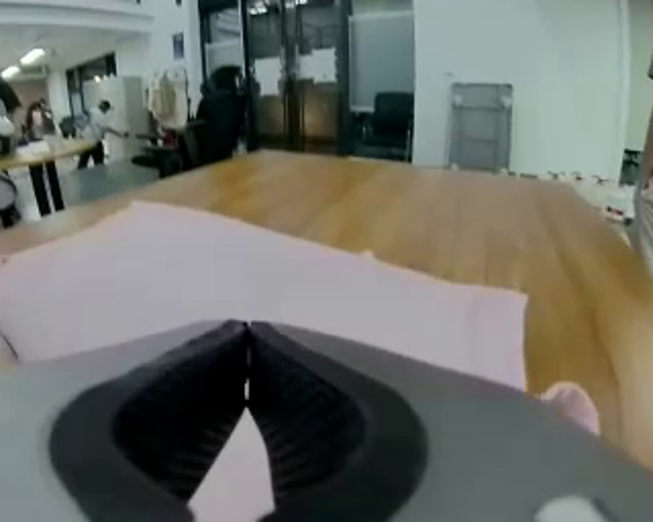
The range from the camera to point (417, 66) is 3.08 m.
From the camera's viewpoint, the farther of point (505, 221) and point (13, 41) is point (13, 41).
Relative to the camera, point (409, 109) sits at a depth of 3.41 m.
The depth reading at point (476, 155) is 3.19 m.
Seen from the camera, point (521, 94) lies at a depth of 2.81 m.
